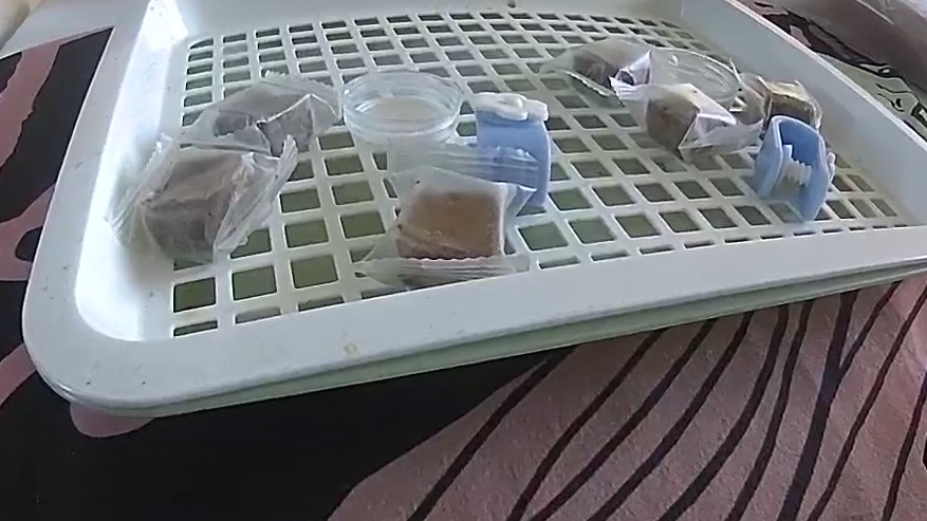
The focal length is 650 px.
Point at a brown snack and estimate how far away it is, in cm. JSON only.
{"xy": [441, 225], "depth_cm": 14.7}
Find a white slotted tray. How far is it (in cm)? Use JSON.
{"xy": [153, 354], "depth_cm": 11.2}
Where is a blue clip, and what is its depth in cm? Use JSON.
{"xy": [794, 159], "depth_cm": 19.5}
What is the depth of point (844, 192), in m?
0.211
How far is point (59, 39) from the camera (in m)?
0.285
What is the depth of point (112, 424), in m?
0.142
